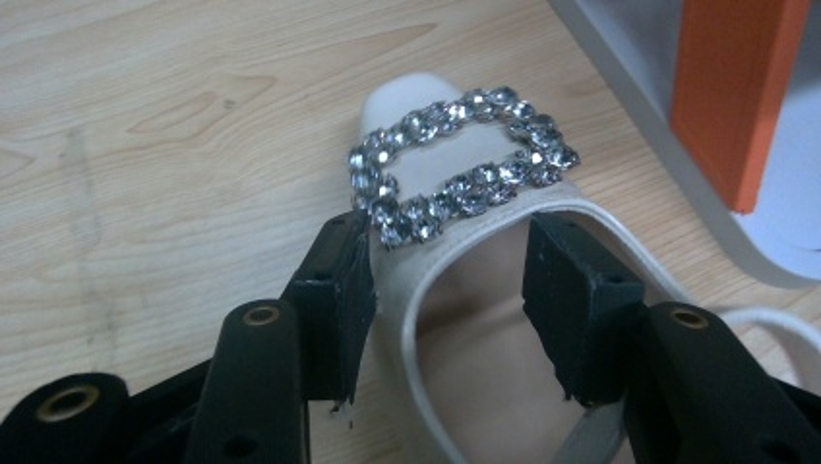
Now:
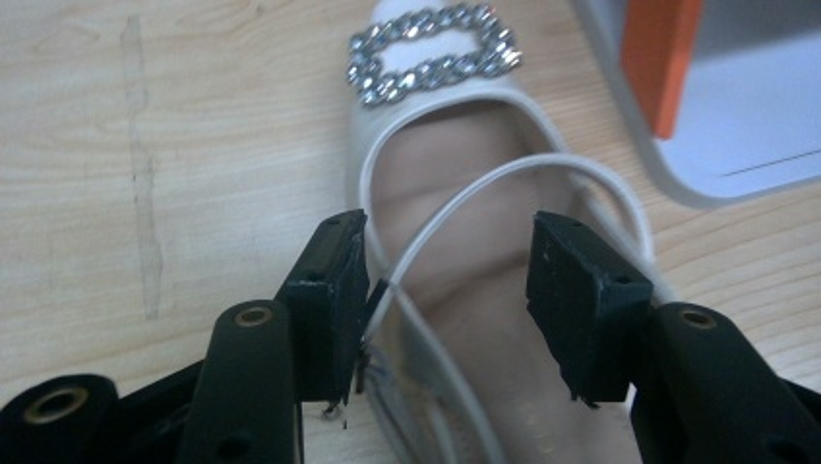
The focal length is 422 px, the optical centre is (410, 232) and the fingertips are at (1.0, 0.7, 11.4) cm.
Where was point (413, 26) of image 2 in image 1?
[425, 127]
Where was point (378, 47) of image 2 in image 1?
[385, 159]
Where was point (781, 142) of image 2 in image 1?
out of view
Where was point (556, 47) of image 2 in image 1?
[584, 110]
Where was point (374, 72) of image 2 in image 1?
[391, 198]
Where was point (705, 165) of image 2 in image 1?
[799, 237]
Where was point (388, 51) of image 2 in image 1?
[400, 164]
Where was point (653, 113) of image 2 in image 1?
[728, 185]
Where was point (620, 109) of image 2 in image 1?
[676, 177]
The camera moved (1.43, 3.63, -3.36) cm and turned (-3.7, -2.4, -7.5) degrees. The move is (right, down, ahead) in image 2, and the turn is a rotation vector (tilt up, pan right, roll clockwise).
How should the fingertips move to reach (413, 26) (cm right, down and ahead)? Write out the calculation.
Match in image 1: (425, 127)
Lens distortion: small
With the camera's turn undone = (425, 127) rotated by (3.7, 2.4, 7.5) degrees = (459, 101)
Parallax in y = 101 - 26 = 75 px
Pixels from centre = 101 - 232 = -131 px
Depth = (focal length × move down - pixels from centre × move ahead) / parallax = (422 × 3.63 - (-131) × (-3.36)) / 75 = (1531.86 - 440.16) / 75 = 1091.7 / 75 = 14.6 cm
Right of the camera = (x - centre x) × depth / focal length = (413 - 410) × 14.6 / 422 = 0.1 cm
Down from the camera = (y - centre y) × depth / focal length = (26 - 232) × 14.6 / 422 = -7.1 cm
Offset = (right, down, depth) - fingertips = (0.1, -7.1, 14.6) - (1.0, 0.7, 11.4) = (-0.9, -7.8, 3.2) cm
Between the fingers? no
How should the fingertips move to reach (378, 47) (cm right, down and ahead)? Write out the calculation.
Match in image 1: (385, 159)
Lens distortion: small
With the camera's turn undone = (385, 159) rotated by (3.7, 2.4, 7.5) degrees = (414, 129)
Parallax in y = 129 - 47 = 82 px
Pixels from centre = 129 - 232 = -103 px
Depth = (focal length × move down - pixels from centre × move ahead) / parallax = (422 × 3.63 - (-103) × (-3.36)) / 82 = (1531.86 - 346.08) / 82 = 1185.78 / 82 = 14.5 cm
Right of the camera = (x - centre x) × depth / focal length = (378 - 410) × 14.5 / 422 = -1.1 cm
Down from the camera = (y - centre y) × depth / focal length = (47 - 232) × 14.5 / 422 = -6.4 cm
Offset = (right, down, depth) - fingertips = (-1.1, -6.4, 14.5) - (1.0, 0.7, 11.4) = (-2.1, -7.1, 3.1) cm
Between the fingers? no
